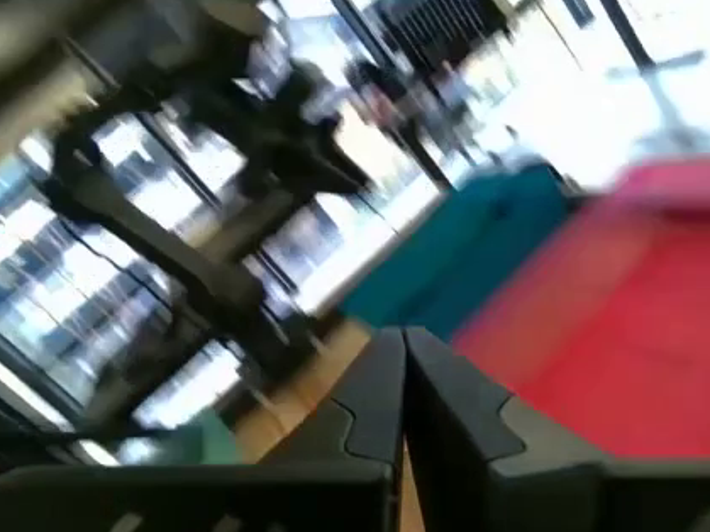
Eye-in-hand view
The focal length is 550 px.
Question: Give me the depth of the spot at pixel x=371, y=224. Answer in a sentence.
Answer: The z-distance from the camera to the spot at pixel x=371, y=224 is 3.510 metres.

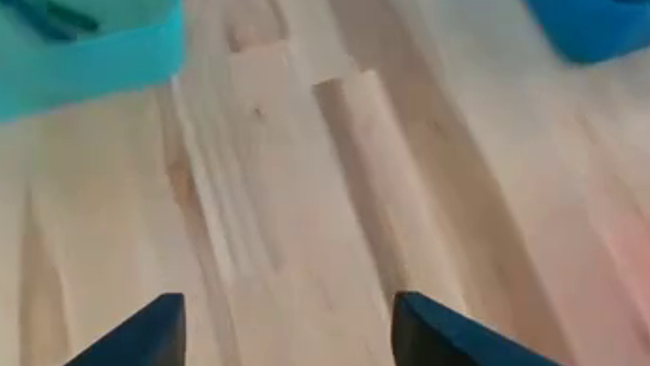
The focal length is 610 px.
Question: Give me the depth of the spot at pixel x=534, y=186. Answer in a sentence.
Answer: The z-distance from the camera to the spot at pixel x=534, y=186 is 0.389 metres.

